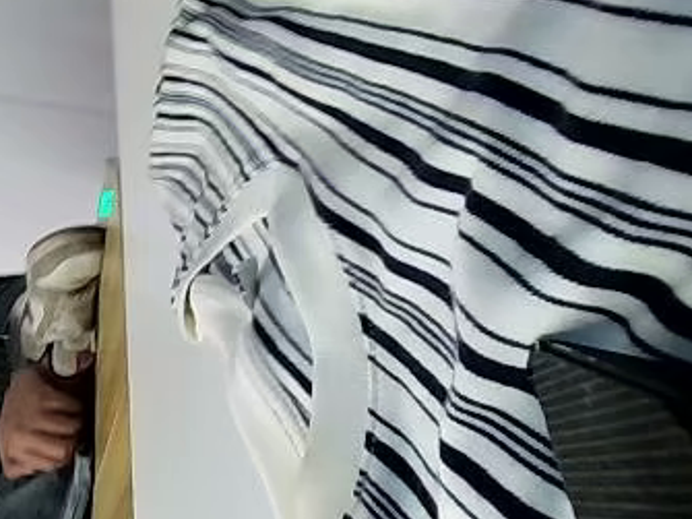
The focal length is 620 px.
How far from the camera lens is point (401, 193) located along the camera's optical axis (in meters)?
0.141

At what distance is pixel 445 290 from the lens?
0.124m

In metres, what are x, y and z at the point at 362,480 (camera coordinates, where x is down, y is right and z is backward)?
(0.051, 0.004, -0.140)

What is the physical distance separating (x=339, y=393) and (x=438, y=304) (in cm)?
4.1

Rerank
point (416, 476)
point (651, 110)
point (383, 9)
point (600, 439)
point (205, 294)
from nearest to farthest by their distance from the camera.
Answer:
point (600, 439) → point (651, 110) → point (416, 476) → point (383, 9) → point (205, 294)

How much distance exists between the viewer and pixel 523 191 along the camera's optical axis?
0.109m

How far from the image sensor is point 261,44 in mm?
219

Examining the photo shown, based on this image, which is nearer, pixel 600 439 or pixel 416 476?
pixel 600 439

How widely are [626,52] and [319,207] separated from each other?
3.45 inches

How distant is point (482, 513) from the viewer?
106 millimetres

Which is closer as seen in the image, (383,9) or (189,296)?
(383,9)

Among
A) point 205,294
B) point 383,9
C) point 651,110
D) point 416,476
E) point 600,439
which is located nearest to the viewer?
point 600,439

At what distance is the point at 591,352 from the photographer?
0.085 meters

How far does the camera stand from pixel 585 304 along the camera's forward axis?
0.097 m

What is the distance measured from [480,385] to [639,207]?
39 mm

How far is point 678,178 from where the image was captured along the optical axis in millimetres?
89

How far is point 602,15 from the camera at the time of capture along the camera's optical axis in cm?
10.7

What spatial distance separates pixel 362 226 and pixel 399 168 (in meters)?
0.018

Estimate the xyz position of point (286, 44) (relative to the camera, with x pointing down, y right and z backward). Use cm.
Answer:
(-6.6, -1.9, -20.2)

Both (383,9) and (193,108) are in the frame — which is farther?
(193,108)

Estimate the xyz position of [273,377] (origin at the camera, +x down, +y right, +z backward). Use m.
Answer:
(0.035, -0.022, -0.183)

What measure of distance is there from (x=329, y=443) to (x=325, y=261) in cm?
4.7
